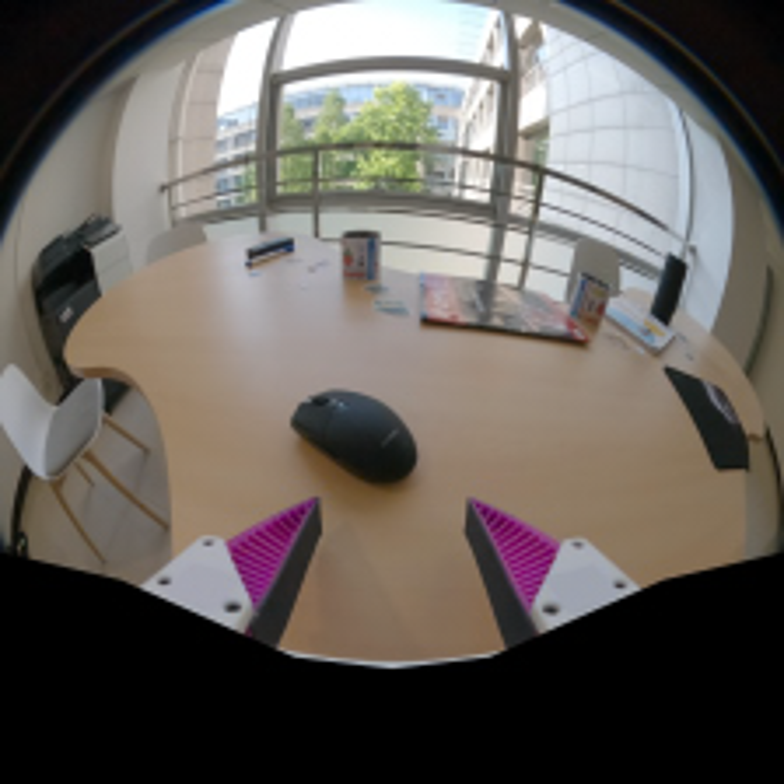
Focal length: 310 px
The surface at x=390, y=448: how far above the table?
It's 0.029 m up.
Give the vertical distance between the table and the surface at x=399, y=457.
It's 0.023 m up.
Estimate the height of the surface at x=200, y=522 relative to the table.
It's 0.000 m up.
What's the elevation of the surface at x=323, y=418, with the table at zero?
Its height is 0.029 m.
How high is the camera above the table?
It's 0.202 m up.
